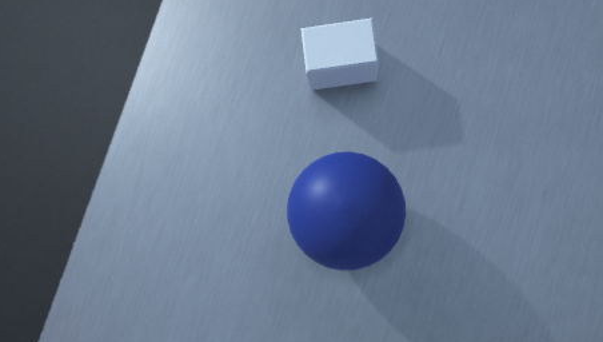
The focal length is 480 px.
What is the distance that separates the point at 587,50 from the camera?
11.95 inches

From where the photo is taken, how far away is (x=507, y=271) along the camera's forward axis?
28.8 centimetres

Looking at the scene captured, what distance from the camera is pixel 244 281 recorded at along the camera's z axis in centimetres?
30.6

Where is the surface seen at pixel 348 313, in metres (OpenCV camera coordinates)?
(0.030, 0.089, 0.295)

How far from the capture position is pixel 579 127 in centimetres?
29.7

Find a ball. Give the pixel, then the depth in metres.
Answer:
[346, 211], 0.239 metres

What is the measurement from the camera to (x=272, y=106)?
1.056 feet

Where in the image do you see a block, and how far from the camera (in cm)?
[340,54], 28.7 cm

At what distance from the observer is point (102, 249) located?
320 millimetres

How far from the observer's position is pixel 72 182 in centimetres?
120.1

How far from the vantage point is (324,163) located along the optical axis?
25.7cm

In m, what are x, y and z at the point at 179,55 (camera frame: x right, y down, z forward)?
(-0.081, -0.077, 0.335)
